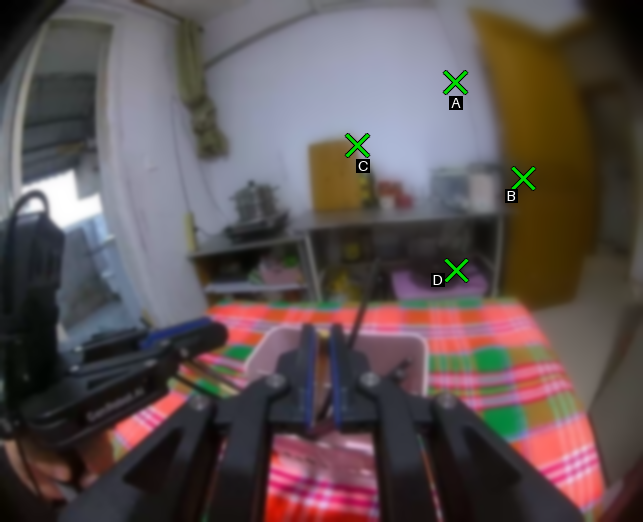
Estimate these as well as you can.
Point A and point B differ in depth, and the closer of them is point B.
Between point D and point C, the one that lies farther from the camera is point C.
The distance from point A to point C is 836 mm.
